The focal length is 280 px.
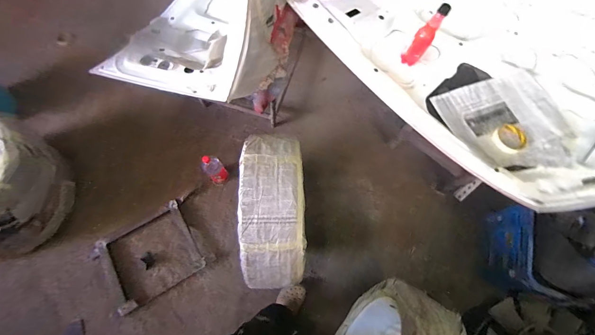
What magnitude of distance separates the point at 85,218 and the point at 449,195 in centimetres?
190.3

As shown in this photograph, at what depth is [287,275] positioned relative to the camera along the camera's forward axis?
91.3cm

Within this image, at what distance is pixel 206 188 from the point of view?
1.543 m

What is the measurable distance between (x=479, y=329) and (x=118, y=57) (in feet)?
5.915

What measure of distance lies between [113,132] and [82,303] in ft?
2.992

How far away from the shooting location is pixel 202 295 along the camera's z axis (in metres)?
1.362

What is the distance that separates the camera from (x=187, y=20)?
1.169 m

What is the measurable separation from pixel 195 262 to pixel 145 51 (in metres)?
0.980

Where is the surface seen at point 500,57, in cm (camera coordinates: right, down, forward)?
(69.3, -37.5, 94.2)

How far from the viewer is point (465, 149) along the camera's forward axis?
0.802 metres

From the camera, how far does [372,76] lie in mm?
858

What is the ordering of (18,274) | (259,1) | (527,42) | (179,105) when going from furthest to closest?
(179,105), (18,274), (527,42), (259,1)

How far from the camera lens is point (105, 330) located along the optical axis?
1277 mm

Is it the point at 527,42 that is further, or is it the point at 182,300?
the point at 182,300

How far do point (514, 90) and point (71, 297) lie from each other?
2.052 meters

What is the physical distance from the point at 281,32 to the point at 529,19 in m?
0.933

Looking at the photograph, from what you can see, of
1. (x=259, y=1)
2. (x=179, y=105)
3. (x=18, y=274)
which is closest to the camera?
(x=259, y=1)

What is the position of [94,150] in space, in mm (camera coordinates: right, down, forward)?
(-1162, -96, 1582)

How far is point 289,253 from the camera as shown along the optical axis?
85.8 centimetres

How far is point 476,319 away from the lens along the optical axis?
1.161 m

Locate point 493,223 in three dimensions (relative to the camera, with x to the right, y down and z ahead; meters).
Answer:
(0.928, 0.263, 1.303)

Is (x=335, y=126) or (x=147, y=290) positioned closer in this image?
(x=147, y=290)

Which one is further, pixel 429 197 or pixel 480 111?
pixel 429 197
